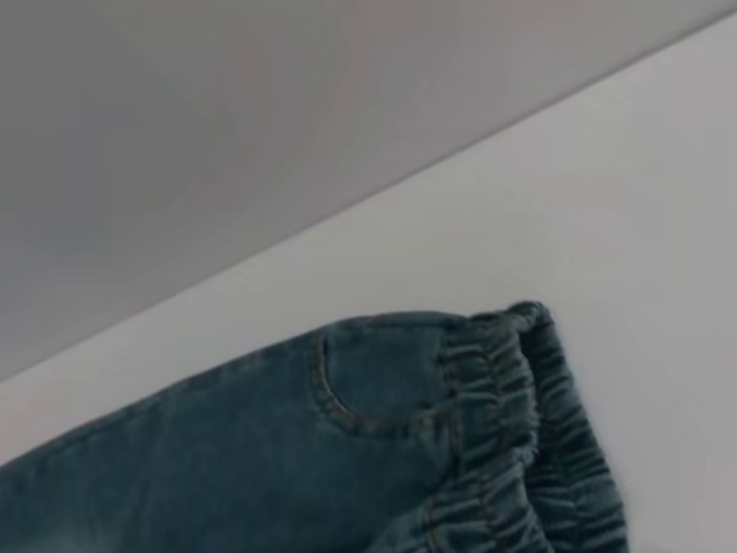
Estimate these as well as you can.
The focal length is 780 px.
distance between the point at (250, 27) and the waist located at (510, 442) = 9.3 inches.
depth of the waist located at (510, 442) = 13.4 inches.
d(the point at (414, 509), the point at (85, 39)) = 10.7 inches.
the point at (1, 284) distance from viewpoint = 20.4 inches.
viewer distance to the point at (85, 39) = 15.1 inches.
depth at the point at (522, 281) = 16.1 inches.
